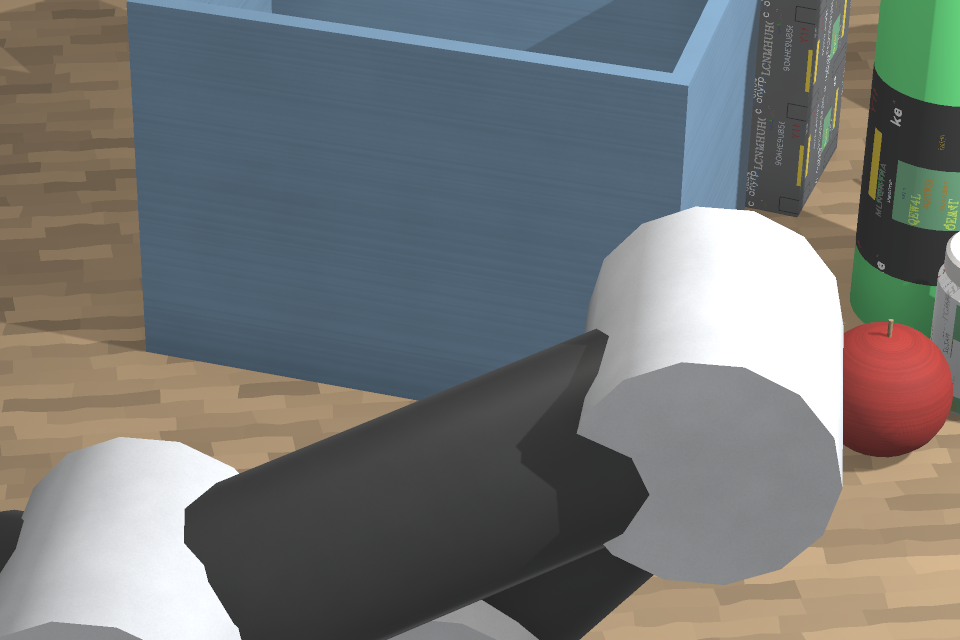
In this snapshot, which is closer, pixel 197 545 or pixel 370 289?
pixel 197 545

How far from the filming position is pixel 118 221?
5.681 feet

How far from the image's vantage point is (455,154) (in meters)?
1.487

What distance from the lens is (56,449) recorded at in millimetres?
1534

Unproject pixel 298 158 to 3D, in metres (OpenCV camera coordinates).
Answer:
(-0.096, -0.085, 1.516)

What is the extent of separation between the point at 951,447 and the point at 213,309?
0.411m

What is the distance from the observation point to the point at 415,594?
111.8 cm

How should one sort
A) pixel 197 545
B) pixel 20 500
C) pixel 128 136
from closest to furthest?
1. pixel 197 545
2. pixel 20 500
3. pixel 128 136

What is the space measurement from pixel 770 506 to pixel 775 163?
2.055 feet

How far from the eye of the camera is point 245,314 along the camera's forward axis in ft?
5.185

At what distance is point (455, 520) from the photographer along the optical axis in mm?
1114

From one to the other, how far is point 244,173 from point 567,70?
197mm

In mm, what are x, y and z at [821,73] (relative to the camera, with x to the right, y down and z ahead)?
(206, -148, 1724)

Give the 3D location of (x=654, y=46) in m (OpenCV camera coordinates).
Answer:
(0.100, -0.156, 1.637)

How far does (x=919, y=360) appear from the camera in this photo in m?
1.506

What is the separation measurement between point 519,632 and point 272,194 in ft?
1.340

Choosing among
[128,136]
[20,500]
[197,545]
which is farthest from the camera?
[128,136]

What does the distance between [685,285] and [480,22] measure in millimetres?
542

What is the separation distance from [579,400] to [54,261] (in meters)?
0.636

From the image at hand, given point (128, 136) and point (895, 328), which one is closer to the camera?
point (895, 328)

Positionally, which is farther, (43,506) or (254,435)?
(254,435)

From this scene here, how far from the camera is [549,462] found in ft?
3.683

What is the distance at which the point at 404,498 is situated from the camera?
3.646ft
